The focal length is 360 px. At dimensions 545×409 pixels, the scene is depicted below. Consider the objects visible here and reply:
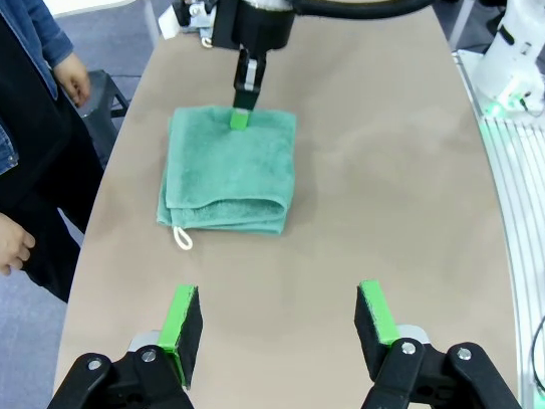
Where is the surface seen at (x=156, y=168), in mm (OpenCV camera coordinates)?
(-171, -53, 516)

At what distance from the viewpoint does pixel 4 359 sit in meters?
1.162

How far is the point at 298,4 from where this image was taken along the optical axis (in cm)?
34.2

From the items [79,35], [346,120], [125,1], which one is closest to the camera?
[346,120]

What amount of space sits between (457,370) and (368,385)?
1.094 feet

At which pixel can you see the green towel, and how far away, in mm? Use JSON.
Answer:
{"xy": [227, 168], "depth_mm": 468}

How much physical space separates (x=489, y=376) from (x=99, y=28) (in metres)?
2.741

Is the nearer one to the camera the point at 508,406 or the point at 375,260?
the point at 508,406

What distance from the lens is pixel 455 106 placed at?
1.870 ft

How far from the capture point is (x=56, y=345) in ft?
3.982

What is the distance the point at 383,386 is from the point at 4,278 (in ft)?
5.896

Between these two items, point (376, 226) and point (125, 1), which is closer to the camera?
point (376, 226)

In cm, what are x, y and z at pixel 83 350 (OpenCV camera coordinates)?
(-23.9, 18.4, 39.4)

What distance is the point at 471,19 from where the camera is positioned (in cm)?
209.0

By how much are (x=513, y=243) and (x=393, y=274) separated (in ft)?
1.160

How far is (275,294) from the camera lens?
0.428 m

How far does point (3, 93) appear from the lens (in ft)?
1.299

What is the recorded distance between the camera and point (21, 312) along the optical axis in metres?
1.267
